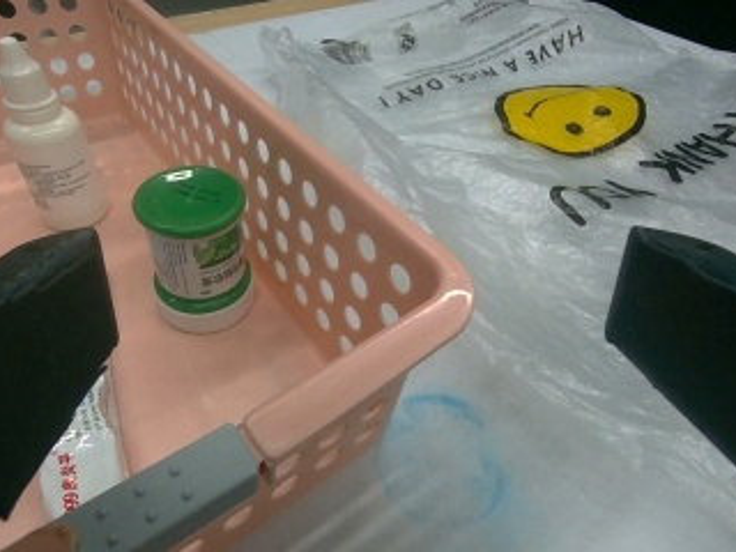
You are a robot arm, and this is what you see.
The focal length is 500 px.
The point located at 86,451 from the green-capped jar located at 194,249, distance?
~7.2 centimeters.
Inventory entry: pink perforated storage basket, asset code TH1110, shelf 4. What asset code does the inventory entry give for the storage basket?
The asset code given for the basket is TH1110.
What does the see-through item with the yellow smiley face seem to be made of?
It seems to be made of thin, clear plastic.
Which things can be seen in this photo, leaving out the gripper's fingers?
Pink basket, white bottle, green-lidded container, white packet with red writing, smiley-face plastic bag
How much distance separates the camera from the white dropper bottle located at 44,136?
~20.0 centimeters.
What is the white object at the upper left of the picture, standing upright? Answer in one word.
Bottle
